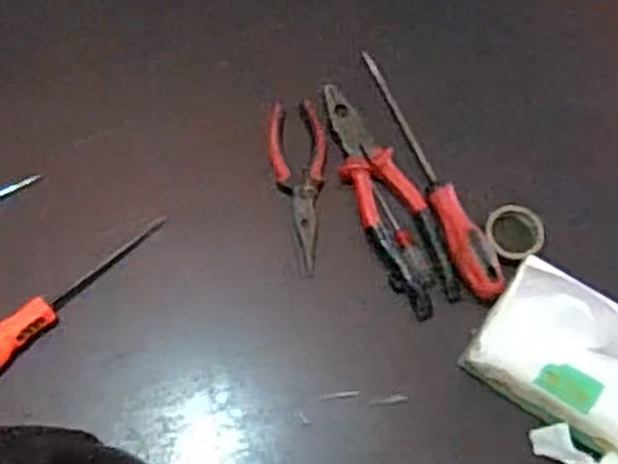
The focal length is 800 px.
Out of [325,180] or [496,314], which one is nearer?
[496,314]

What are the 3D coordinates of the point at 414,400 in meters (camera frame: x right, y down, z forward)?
(0.082, 0.131, 0.625)

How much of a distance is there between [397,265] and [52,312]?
280 millimetres

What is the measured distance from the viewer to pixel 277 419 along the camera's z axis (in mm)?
619

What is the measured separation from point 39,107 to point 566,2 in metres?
0.507

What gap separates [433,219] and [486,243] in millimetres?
47

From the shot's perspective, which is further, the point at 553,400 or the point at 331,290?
the point at 331,290

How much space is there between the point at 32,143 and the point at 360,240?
310 millimetres

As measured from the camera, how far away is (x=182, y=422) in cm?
61.2

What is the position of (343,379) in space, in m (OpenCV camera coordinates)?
(0.027, 0.117, 0.632)

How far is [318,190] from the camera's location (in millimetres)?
680

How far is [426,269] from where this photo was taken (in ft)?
2.157

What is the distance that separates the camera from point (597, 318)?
22.16 inches

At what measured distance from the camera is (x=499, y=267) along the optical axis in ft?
2.105

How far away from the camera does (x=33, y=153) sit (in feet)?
2.337

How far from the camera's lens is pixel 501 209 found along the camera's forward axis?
2.227 feet

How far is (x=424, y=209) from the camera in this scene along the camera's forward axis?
0.668 meters

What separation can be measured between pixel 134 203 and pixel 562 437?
1.330 ft

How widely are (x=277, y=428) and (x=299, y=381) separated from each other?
0.133ft

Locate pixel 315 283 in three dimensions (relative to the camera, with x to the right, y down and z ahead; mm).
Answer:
(5, 43, 659)
